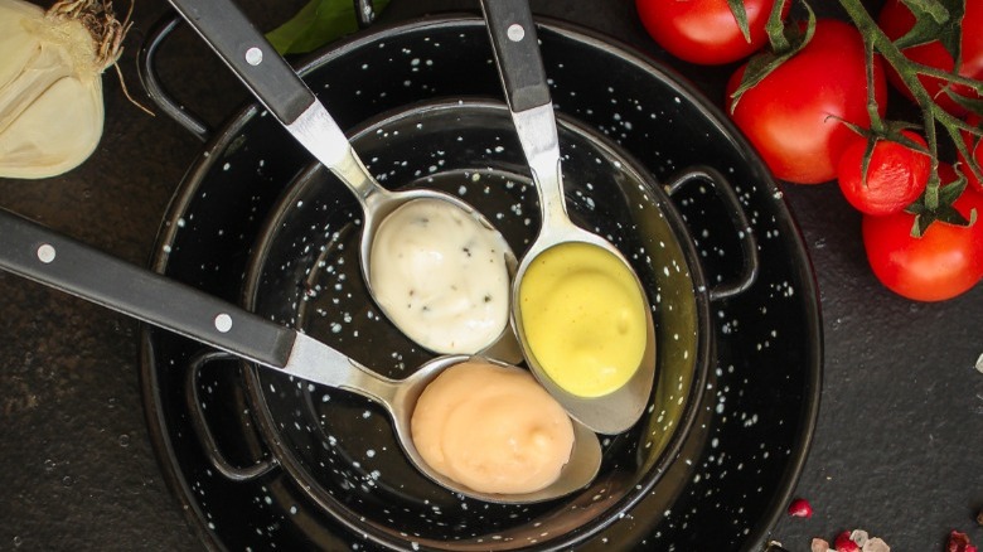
check: width of the white creamy sauce @ x=441, y=276 < 95 millimeters?
A) No
B) Yes

B

Could you estimate how far the stainless steel spoon neck @ x=543, y=160 is from the camera?
A) 302 millimeters
B) 494 millimeters
C) 809 millimeters

B

I'm about to grab the tomato calyx @ x=940, y=206. How wide is it?
A) 85 millimeters
B) 42 millimeters
C) 21 millimeters

C

How wide does the hand have to open to take the red tomato @ x=809, y=105?
A) 133 millimeters
B) 49 millimeters
C) 81 millimeters

B

wondering how long the stainless steel spoon neck @ x=543, y=160 is
A) 36 millimeters
B) 58 millimeters

A

Not the length, the width: how wide is the stainless steel spoon neck @ x=543, y=160? I need it in mm.

9 millimeters

At what distance from the camera does the red tomato @ x=809, y=105 appear?
A) 274 millimeters
B) 499 millimeters

B

